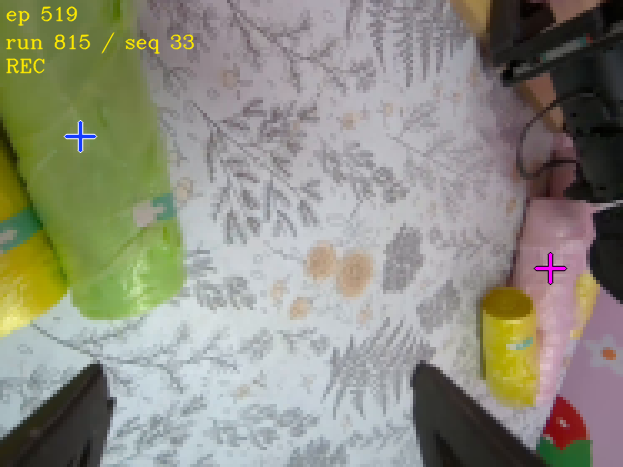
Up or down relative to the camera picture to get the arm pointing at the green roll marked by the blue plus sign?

up

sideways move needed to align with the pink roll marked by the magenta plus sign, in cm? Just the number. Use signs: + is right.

+31.5

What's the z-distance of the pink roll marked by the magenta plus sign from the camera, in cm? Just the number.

35.0

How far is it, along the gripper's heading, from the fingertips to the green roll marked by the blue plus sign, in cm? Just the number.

5.1

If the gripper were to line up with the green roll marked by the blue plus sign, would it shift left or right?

left

